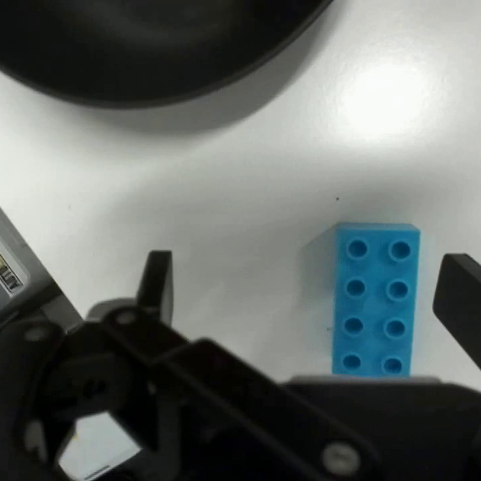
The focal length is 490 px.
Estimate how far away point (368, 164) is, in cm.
21.3
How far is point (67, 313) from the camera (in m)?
1.123
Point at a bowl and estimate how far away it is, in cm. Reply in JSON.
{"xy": [131, 74], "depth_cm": 18.9}
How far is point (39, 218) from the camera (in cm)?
25.4
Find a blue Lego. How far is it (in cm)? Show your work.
Position in the image: (375, 300)
Endpoints: (334, 299), (416, 301)
Size in pixels = sqrt((416 - 334)**2 + (301 - 299)**2) = 82 px
Real size ~ 3.2 cm
Distance = focal length * real size / size in pixels = 490 * 3.2 / 82 = 19.1 cm
